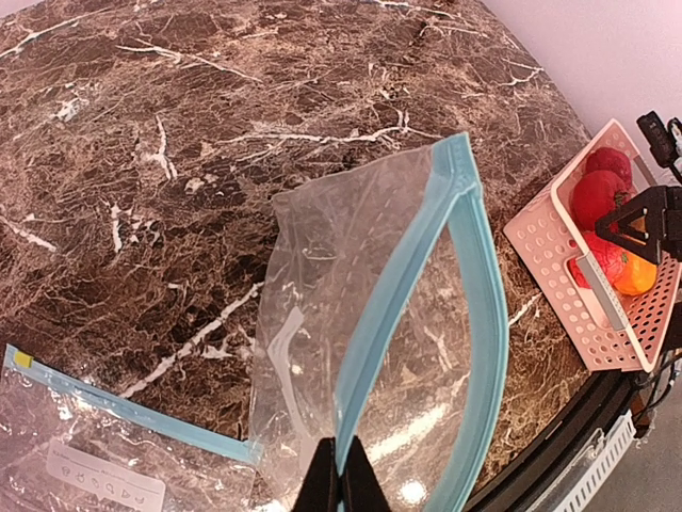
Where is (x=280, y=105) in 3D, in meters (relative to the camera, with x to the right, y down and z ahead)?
(-0.048, -0.143, 0.321)

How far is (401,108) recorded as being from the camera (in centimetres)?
36.3

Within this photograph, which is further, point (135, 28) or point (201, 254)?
point (135, 28)

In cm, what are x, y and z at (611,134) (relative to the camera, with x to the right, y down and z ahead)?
(39.4, -17.2, 39.1)

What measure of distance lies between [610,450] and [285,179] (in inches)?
18.01

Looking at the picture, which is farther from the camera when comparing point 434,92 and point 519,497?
point 434,92

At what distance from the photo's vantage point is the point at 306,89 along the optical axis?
1.104 feet

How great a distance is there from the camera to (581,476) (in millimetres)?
273

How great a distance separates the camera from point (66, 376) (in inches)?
7.74

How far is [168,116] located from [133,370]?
21.3 centimetres

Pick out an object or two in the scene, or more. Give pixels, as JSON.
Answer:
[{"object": "clear zip-top bag", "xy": [362, 277]}, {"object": "pale blue zipper strip", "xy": [470, 277]}]

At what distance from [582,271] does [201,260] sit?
1.022ft

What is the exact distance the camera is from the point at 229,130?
0.972 feet

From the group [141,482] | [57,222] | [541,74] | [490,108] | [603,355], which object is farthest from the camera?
[541,74]

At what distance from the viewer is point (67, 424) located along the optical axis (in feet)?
0.614

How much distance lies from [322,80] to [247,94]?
3.18 inches

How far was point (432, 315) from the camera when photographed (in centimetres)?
28.9

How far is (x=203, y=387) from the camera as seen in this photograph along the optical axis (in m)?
0.225
